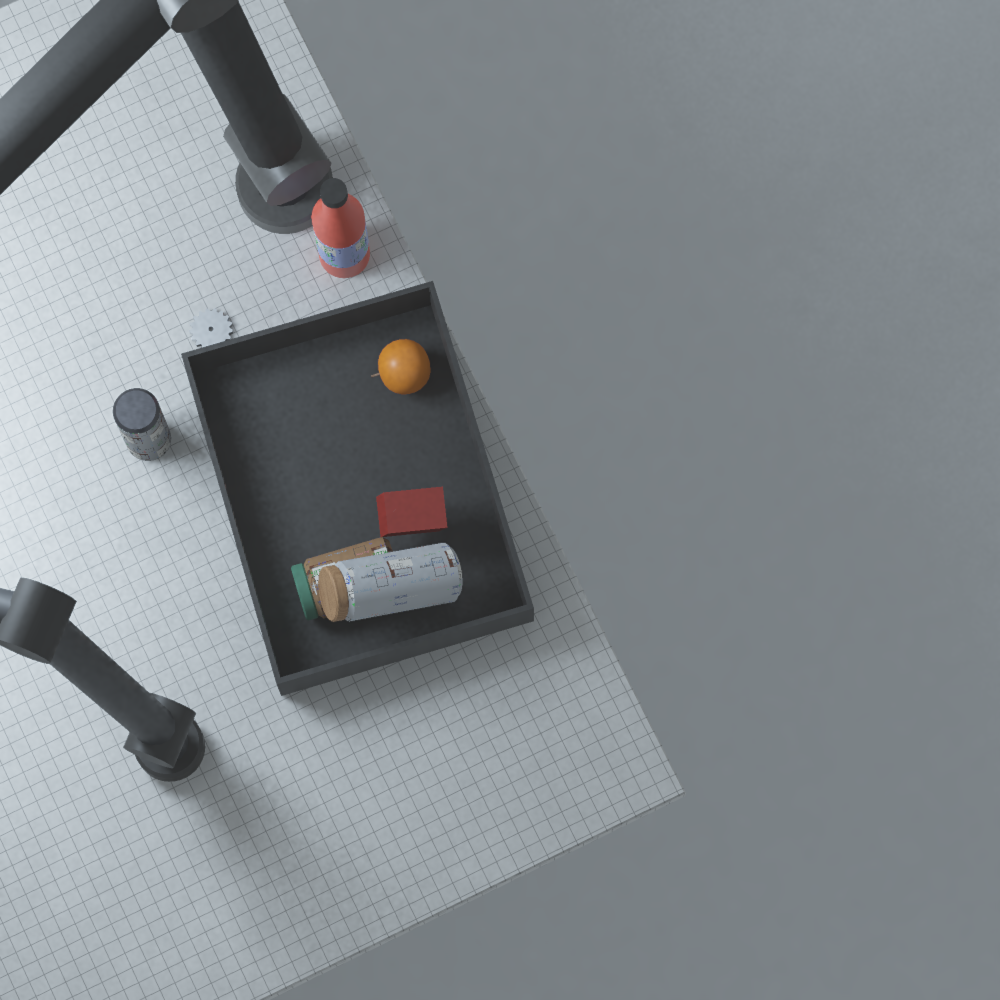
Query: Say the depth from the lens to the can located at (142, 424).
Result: The z-distance from the camera to the can located at (142, 424) is 3.80 m.
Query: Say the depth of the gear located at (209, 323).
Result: The z-distance from the camera to the gear located at (209, 323) is 3.96 m.
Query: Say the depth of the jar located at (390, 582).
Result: The z-distance from the camera to the jar located at (390, 582) is 3.76 m.
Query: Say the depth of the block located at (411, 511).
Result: The z-distance from the camera to the block located at (411, 511) is 3.81 m.
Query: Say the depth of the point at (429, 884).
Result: The z-distance from the camera to the point at (429, 884) is 3.81 m.
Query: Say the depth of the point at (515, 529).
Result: The z-distance from the camera to the point at (515, 529) is 3.91 m.
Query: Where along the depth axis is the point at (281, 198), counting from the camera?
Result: The scene depth at the point at (281, 198) is 3.87 m.
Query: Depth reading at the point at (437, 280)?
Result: The distance from the camera to the point at (437, 280) is 4.78 m.
